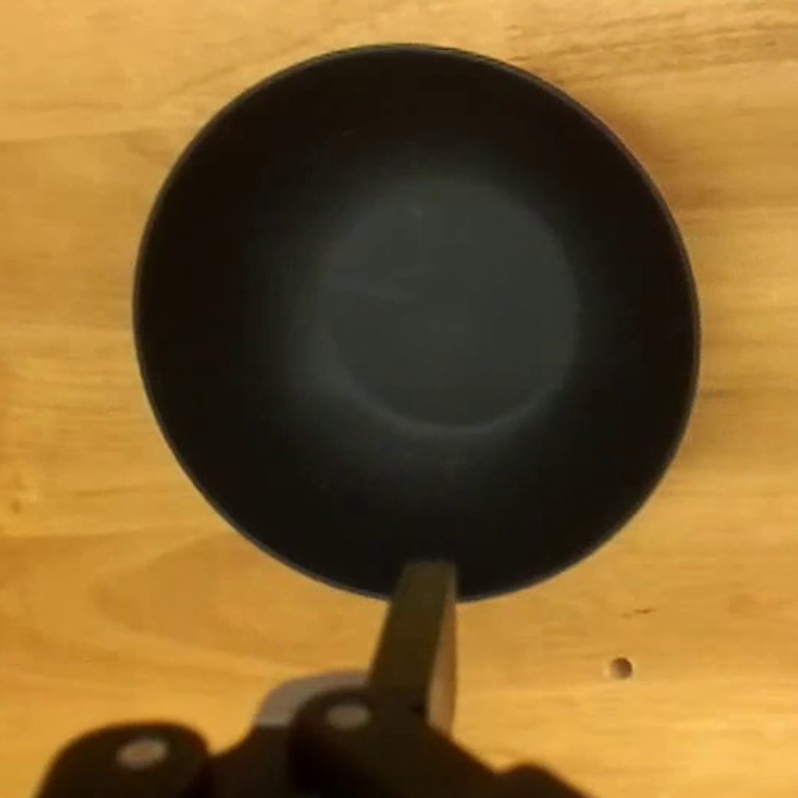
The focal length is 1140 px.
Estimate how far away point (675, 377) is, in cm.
37.2
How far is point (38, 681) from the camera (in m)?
0.494
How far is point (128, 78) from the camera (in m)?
0.406
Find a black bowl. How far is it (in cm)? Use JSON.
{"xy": [421, 323], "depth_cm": 42.1}
